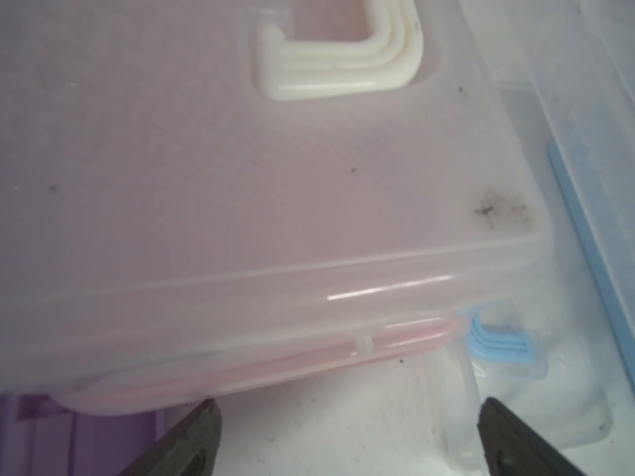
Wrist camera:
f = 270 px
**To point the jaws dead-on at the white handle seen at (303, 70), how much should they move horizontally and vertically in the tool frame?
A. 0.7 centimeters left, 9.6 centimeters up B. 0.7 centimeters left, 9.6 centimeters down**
A

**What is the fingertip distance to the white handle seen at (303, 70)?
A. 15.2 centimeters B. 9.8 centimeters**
B

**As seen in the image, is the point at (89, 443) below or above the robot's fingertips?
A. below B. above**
A

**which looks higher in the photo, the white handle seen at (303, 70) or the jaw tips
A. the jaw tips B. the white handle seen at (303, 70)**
B

